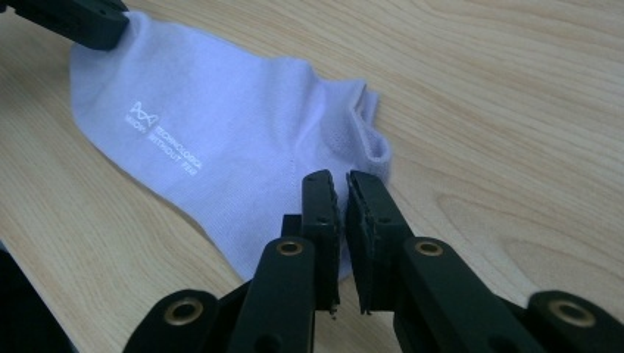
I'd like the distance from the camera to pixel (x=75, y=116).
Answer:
6.4in
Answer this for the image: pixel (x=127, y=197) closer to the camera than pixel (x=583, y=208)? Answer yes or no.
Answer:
No
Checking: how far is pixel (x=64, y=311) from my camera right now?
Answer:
5.0in
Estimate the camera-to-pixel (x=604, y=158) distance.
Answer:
5.0in
